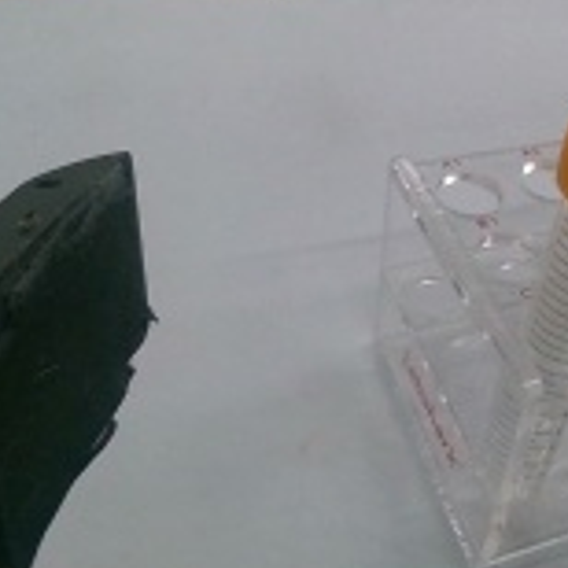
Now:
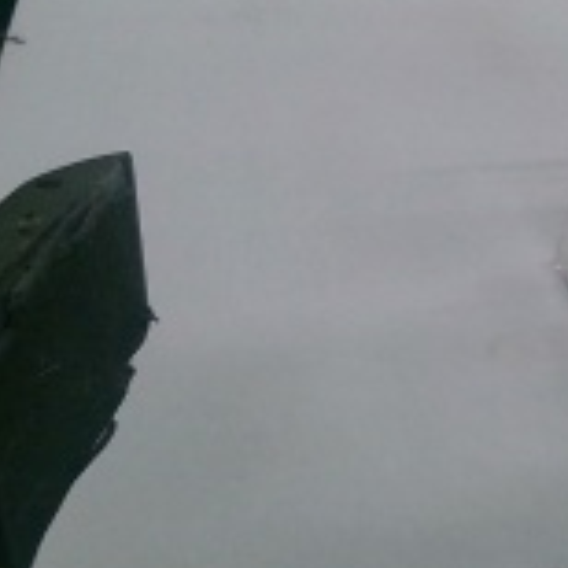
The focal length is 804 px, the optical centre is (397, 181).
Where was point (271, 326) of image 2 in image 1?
hidden
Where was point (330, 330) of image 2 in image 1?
[134, 444]
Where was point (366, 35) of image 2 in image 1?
[202, 112]
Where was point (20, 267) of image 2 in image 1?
on the gripper
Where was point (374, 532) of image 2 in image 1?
out of view
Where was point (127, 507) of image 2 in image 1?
out of view
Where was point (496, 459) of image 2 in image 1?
out of view
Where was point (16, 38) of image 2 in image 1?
out of view
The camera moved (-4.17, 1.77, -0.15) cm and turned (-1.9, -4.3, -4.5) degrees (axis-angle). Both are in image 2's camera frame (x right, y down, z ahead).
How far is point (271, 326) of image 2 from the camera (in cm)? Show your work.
In image 1: hidden, so can't triangulate
Depth ~ 22.8 cm
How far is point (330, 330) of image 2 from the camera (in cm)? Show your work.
In image 1: (134, 444)
Lens distortion: small
Without the rotation = (134, 444) rotated by (1.9, 4.3, 4.5) degrees = (183, 391)
Parallax in x = 183 - 330 = -147 px
Pixels from centre = 183 - 397 = -214 px
Depth = (focal length * move right - pixels from centre * move ahead) / parallax = (804 * (-4.17) - (-214) * (-0.15)) / (-147) = (-3352.68 - 32.1) / (-147) = -3384.78 / (-147) = 23.0 cm
